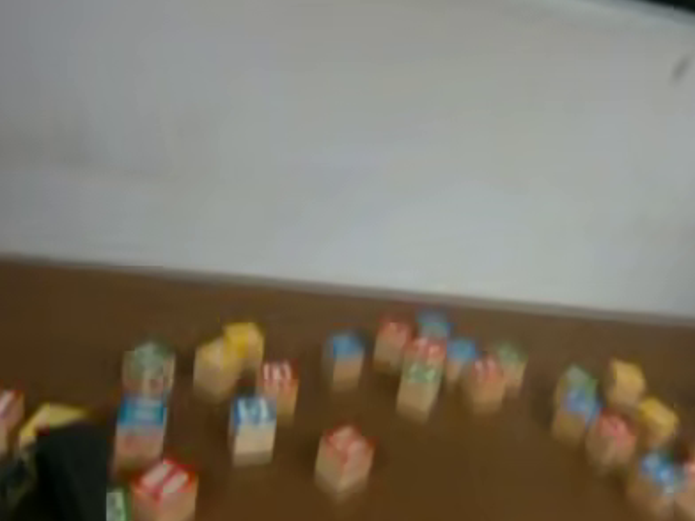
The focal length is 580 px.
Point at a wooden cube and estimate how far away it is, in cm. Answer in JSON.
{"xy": [144, 412], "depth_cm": 41.6}
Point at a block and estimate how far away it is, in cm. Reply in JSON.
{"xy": [163, 489], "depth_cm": 36.1}
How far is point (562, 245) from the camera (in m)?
0.748
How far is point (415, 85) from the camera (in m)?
0.623
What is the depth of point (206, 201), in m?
0.635
